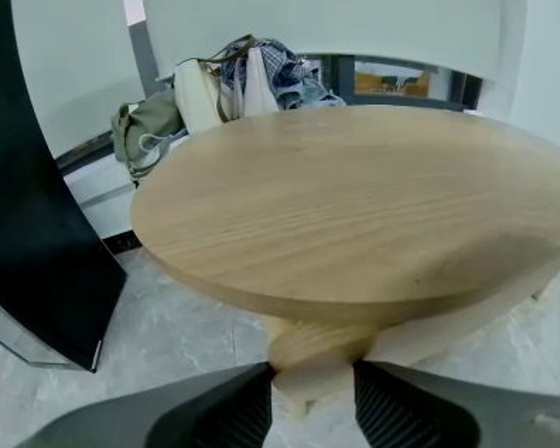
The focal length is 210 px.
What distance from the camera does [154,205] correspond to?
130mm

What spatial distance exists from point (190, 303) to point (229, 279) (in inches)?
25.20

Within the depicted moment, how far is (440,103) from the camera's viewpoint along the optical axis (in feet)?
3.180

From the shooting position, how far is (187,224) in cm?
10.9

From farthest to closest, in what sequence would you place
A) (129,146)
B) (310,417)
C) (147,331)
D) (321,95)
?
(321,95) > (129,146) > (147,331) > (310,417)

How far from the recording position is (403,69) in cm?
101.2

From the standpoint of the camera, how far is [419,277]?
0.063 meters

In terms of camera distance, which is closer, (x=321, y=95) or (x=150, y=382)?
(x=150, y=382)

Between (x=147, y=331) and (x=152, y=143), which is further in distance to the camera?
(x=152, y=143)

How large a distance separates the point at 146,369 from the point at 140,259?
508mm

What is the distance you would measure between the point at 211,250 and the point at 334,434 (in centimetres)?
45.2

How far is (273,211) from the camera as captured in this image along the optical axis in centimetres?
10.6

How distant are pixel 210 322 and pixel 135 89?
3.048 feet

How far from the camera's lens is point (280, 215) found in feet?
0.337

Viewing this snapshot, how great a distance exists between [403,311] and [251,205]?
0.280ft

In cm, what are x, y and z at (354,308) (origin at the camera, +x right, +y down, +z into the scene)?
(2.5, 2.9, 6.5)

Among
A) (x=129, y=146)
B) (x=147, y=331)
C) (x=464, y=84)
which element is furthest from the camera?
(x=464, y=84)

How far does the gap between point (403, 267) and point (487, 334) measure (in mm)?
635

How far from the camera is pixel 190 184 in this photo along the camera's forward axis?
14.0 centimetres

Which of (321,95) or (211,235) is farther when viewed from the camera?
(321,95)

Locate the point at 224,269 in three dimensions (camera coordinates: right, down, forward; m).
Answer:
(-0.022, 0.017, 0.081)

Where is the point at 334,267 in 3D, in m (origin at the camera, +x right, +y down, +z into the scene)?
(0.020, 0.016, 0.076)

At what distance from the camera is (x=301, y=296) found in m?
0.080
